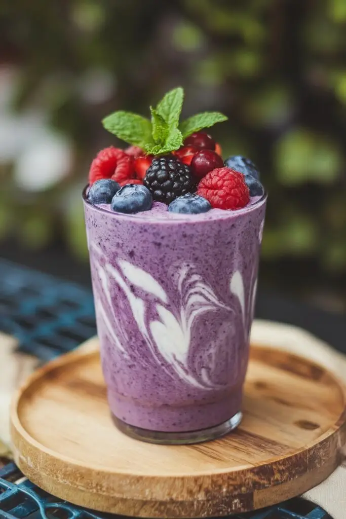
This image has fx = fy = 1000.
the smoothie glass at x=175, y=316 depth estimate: 46.9 cm
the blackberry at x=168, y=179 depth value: 46.4 cm
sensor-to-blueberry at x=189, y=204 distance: 45.3 cm
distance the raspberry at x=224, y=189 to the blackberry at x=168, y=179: 2.7 cm
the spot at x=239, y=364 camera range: 49.6 cm
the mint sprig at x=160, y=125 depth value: 49.8 cm
